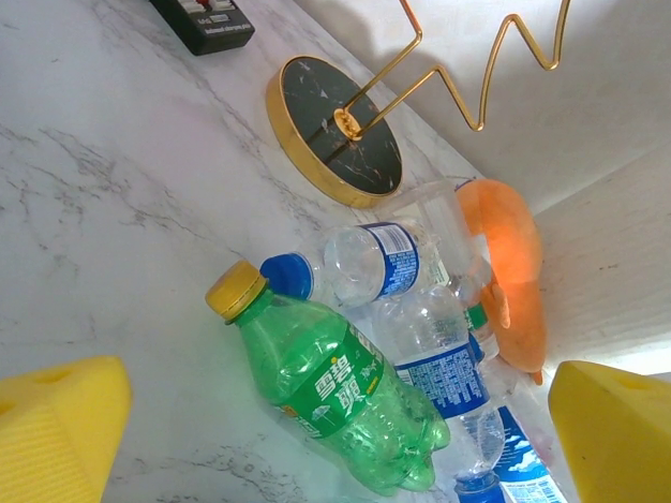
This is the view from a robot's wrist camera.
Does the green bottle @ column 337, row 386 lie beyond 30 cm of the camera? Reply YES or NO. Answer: NO.
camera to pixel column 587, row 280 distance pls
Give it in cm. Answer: 43.8 cm.
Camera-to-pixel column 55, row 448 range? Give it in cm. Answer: 7.1 cm.
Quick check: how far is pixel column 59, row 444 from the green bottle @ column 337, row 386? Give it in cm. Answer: 14.8 cm.
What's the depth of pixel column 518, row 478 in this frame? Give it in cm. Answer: 31.9 cm.
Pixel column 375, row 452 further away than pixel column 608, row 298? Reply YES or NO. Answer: NO.
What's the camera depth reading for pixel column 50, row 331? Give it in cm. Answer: 18.1 cm.
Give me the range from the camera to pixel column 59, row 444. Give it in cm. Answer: 7.2 cm.
